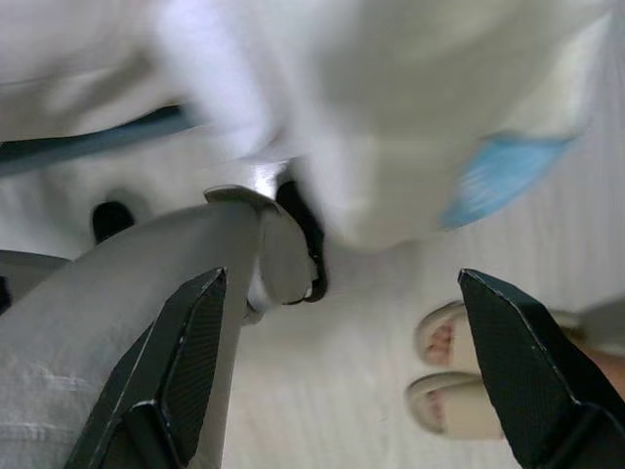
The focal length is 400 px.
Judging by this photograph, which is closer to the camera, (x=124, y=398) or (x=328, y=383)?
(x=124, y=398)

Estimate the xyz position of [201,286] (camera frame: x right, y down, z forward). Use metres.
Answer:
(-0.027, 0.014, 0.097)

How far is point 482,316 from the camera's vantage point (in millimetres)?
100

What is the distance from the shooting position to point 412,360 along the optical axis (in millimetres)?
627

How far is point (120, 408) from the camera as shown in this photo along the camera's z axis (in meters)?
0.07

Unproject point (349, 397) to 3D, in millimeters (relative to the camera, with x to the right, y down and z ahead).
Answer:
(61, 278, 655)

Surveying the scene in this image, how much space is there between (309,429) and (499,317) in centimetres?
67.4

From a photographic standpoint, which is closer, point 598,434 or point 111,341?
point 598,434

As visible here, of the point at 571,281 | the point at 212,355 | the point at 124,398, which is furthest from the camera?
the point at 571,281

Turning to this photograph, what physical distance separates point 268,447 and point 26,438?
696 mm

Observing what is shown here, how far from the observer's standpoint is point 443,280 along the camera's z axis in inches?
23.53

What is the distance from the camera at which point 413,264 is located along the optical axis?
59.7cm

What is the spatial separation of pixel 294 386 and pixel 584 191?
535 millimetres

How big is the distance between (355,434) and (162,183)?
0.52 metres

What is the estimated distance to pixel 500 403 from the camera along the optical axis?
0.300 ft

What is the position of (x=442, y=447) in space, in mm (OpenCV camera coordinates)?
(216, 361, 652)

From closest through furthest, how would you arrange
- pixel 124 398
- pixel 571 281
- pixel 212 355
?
1. pixel 124 398
2. pixel 212 355
3. pixel 571 281

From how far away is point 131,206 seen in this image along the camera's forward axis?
0.61 meters

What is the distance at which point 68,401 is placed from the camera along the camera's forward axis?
0.306 ft

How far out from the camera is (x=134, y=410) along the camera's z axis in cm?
6.5

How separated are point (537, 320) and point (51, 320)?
0.424ft

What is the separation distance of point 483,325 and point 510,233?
1.762 feet

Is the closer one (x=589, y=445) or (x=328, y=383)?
(x=589, y=445)
